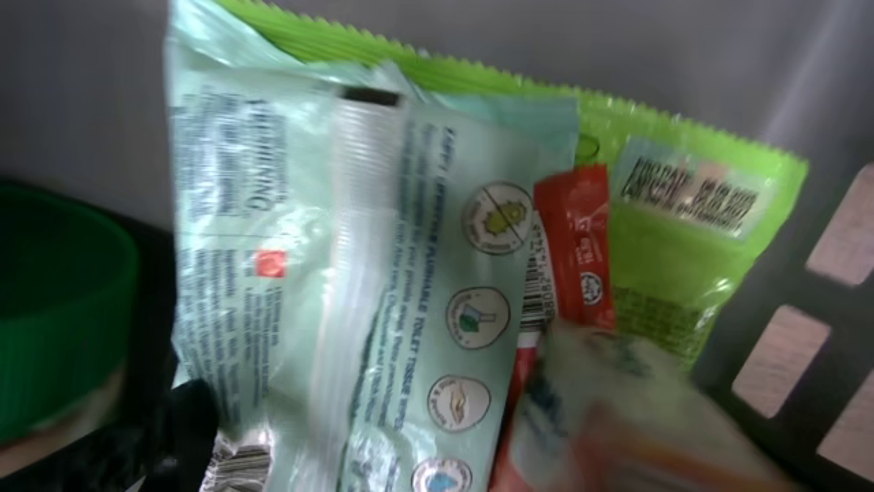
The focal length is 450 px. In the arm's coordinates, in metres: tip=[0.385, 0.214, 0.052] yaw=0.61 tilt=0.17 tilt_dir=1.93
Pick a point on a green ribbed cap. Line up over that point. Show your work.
Green ribbed cap: pixel (68, 253)
Spot straight below the gripper: (434, 404)
Gap right in the picture ≈ -0.085 m
Gap up in the picture ≈ 0.028 m
Picture right, in the arm's axes = (cos(yaw), sin(yaw)) = (cos(0.61), sin(0.61)) = (0.820, 0.573)
Picture up, in the arm's axes = (-sin(yaw), cos(yaw)) = (-0.573, 0.820)
Move = gap right × picture right + gap up × picture up = -0.085 × (0.820, 0.573) + 0.028 × (-0.573, 0.820) = (-0.086, -0.026) m
New position = tip + move = (0.385, 0.214) + (-0.086, -0.026) = (0.299, 0.188) m
Length of the move = √((-0.086)² + (-0.026)²) = 0.090 m
Lined up to begin with (within 0.02 m)? 0.090 ≥ 0.02, so no
